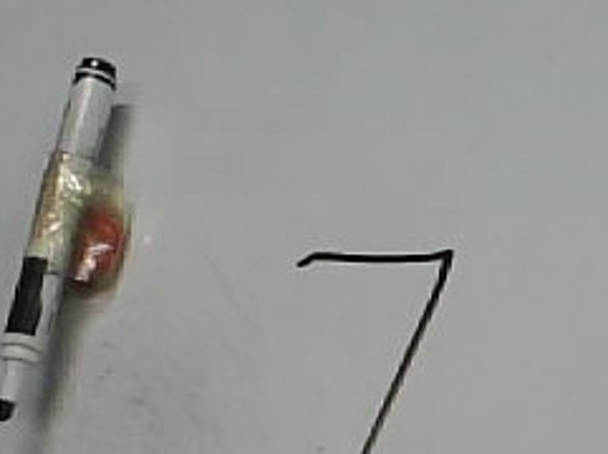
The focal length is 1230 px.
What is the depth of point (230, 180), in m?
0.44
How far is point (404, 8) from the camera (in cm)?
43.1
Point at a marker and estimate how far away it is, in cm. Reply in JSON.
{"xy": [69, 180], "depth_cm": 44.0}
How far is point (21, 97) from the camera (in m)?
0.50
